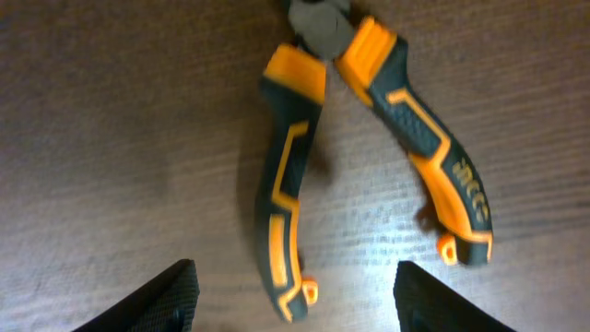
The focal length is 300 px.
camera depth of the point at [475, 77] - 12 centimeters.
the point at [396, 165] compared to the point at [405, 92], nearer - The point at [405, 92].
the point at [517, 27] z-depth - 11 centimeters.
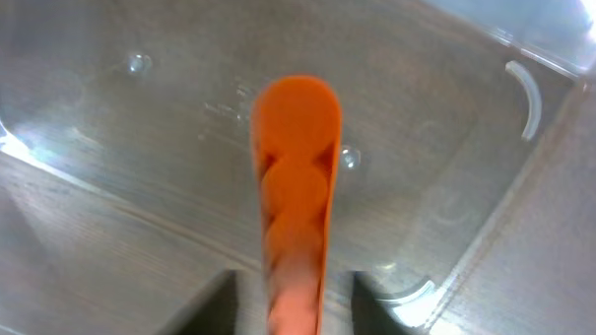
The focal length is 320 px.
camera depth of the point at [483, 236] - 18 centimeters.
the point at [151, 200] z-depth - 18 centimeters.
